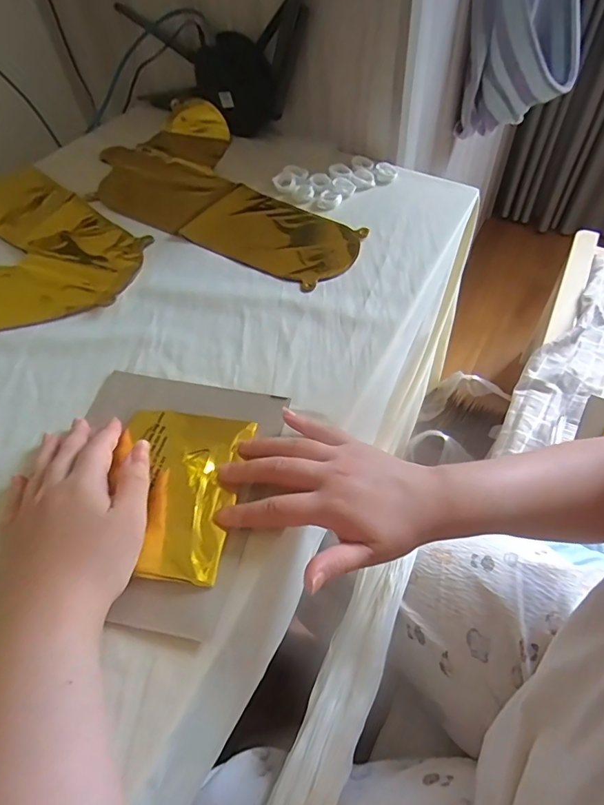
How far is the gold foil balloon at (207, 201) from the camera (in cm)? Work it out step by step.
Edge pixels: (103, 150), (357, 255)
Physical size ≈ 35.2 cm
Size in pixels = √((357 − 103)² + (255 − 150)²) = 275 px
Focal length ≈ 460 px
Depth = focal length × physical size ÷ size in pixels = 460 × 35.2 ÷ 275 = 58.9 cm
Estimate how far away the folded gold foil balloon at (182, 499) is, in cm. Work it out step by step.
Edge pixels: (182, 412), (182, 583)
Physical size ≈ 12.7 cm
Size in pixels = 583 − 412 = 171 px
Depth = focal length × physical size ÷ size in pixels = 460 × 12.7 ÷ 171 = 34.2 cm
